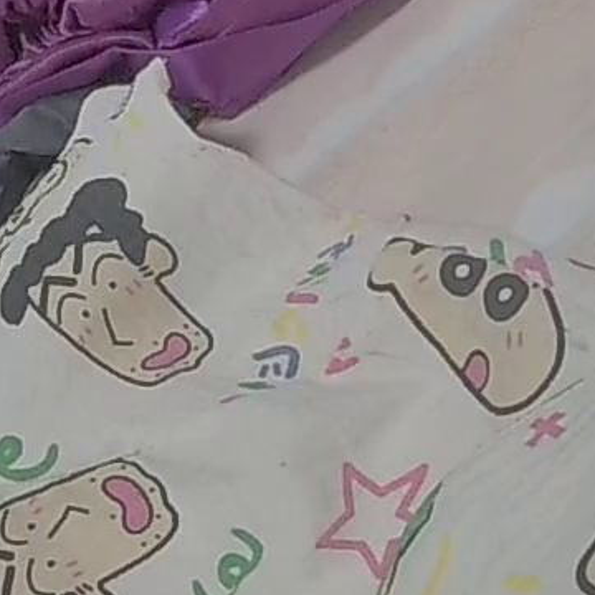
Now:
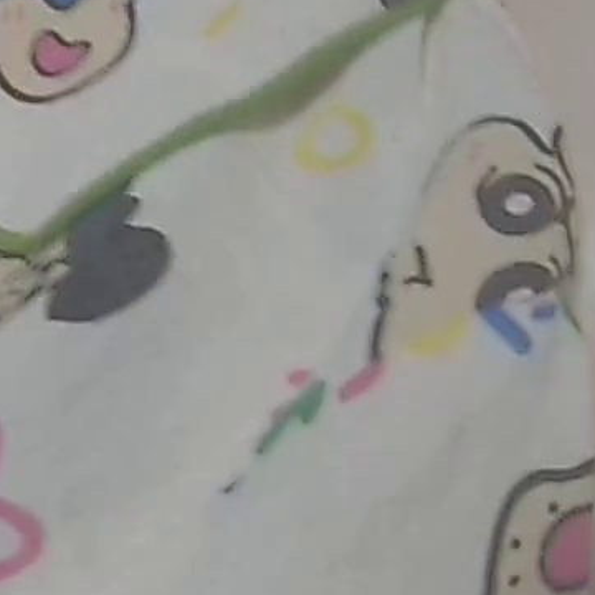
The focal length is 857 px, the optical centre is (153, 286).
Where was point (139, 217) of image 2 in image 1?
out of view
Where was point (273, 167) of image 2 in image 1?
out of view
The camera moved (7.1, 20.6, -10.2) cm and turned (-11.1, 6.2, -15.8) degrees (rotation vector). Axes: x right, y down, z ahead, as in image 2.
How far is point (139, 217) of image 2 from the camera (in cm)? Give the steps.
Same point in image 1: out of view, so can't triangulate
Depth ≈ 11.9 cm
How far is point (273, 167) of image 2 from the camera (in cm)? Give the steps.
Same point in image 1: out of view, so can't triangulate
Depth ≈ 11.8 cm
